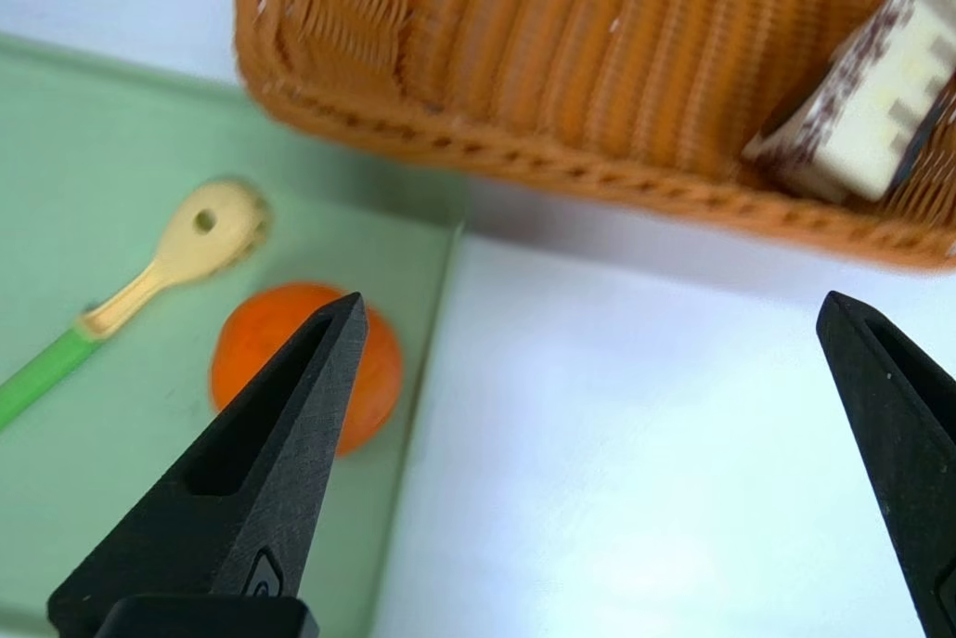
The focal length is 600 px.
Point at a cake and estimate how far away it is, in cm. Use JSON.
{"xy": [868, 111], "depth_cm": 22.4}
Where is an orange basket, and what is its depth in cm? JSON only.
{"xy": [645, 187], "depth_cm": 21.5}
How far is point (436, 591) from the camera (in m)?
0.293
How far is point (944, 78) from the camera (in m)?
0.229
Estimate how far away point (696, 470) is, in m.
0.304
